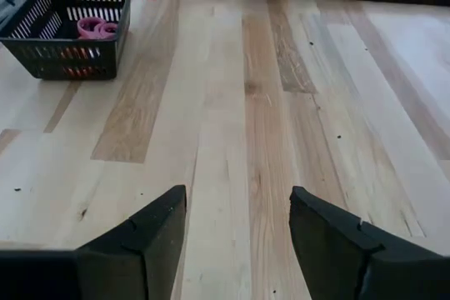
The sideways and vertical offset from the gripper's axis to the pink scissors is 16 cm to the left and 8 cm up.
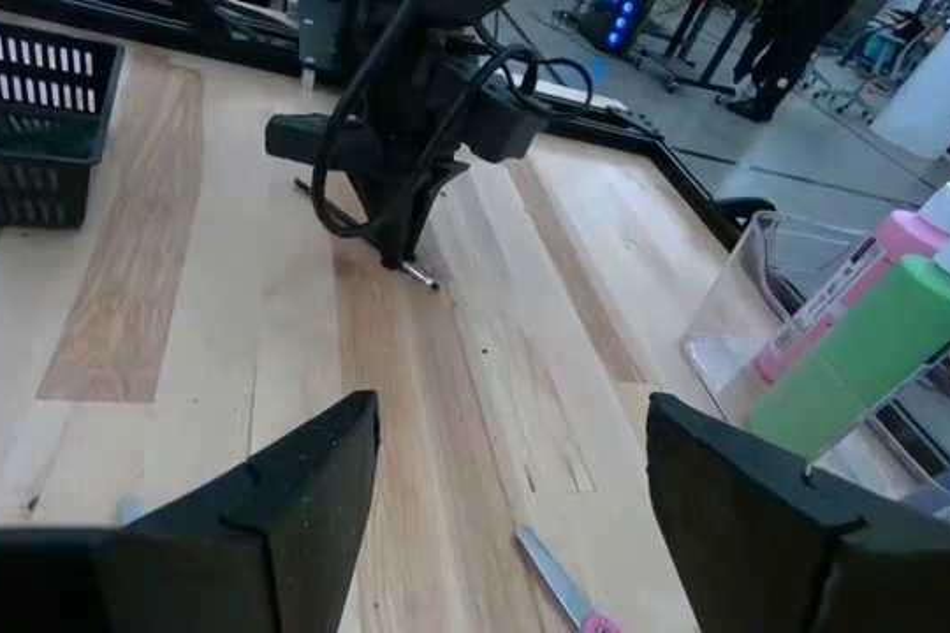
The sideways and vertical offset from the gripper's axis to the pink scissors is 4 cm to the right and 15 cm down.
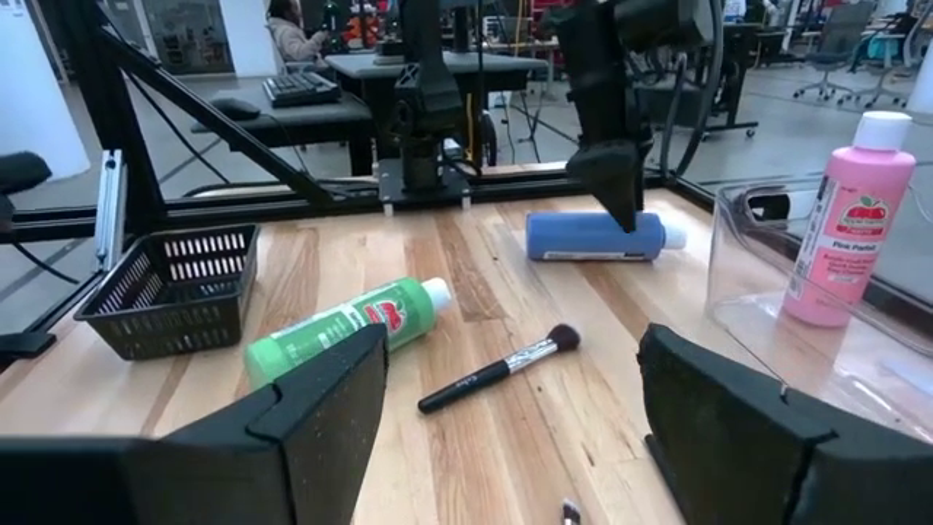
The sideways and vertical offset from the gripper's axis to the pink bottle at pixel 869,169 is 27 cm to the right and 0 cm up.
